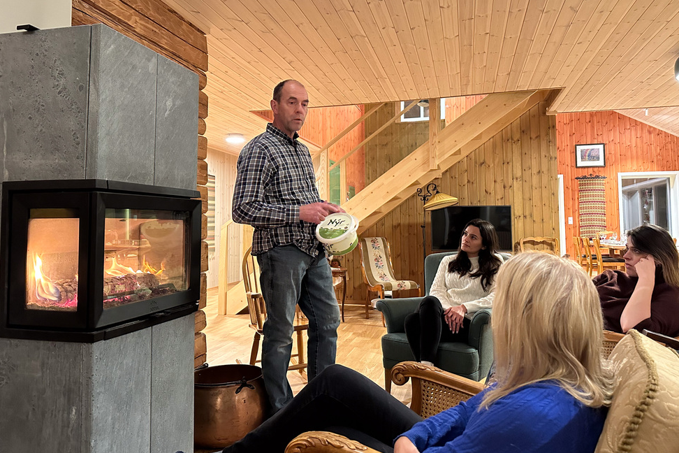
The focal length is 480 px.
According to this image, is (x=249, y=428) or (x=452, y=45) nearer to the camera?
(x=249, y=428)

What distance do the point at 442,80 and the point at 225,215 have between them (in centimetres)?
555

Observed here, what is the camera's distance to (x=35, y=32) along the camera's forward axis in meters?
1.55

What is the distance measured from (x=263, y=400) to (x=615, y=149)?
985 centimetres

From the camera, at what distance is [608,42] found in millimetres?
3471

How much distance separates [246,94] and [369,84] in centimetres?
120

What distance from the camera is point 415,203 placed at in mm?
6734

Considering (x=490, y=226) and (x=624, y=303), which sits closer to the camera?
(x=624, y=303)

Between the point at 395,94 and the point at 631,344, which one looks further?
the point at 395,94

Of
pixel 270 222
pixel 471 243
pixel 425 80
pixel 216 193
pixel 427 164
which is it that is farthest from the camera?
pixel 216 193

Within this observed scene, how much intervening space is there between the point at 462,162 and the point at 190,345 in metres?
5.29

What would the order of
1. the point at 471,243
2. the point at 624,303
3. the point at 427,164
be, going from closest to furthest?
1. the point at 624,303
2. the point at 471,243
3. the point at 427,164

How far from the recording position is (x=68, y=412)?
4.78 ft

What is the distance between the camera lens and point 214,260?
8485 millimetres

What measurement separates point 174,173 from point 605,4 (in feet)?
8.95

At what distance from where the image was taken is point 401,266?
6805mm

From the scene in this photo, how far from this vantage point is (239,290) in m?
6.00

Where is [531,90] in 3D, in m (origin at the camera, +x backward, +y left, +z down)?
(-4.71, -1.90, -1.34)

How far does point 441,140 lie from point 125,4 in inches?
156

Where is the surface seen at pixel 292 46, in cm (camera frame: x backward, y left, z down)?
(-342, 34, -129)

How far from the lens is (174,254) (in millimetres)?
1877

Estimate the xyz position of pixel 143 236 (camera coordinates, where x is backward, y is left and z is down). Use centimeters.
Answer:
(-171, 71, 4)

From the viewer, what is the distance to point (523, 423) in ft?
2.83
